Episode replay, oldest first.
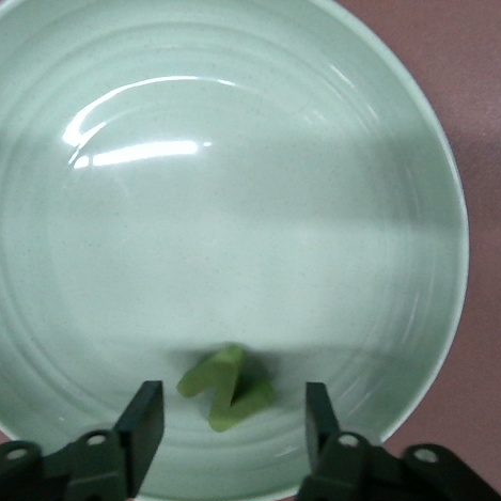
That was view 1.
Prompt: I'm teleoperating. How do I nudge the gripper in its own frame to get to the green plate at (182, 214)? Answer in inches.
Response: The fingertips need to go 0.8 in left, 3.2 in up and 0.2 in forward.

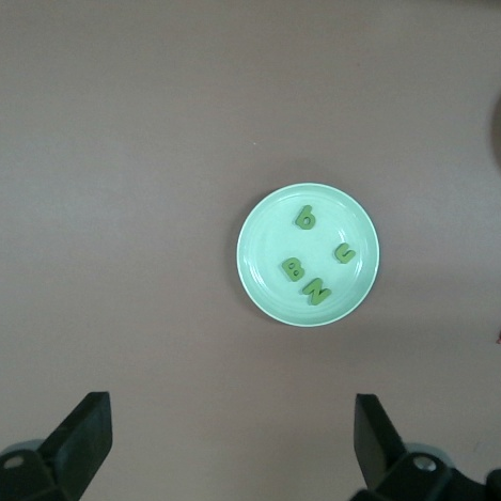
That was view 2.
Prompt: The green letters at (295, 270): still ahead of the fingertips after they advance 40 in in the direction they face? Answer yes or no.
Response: No

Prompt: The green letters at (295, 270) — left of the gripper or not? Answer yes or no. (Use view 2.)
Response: No

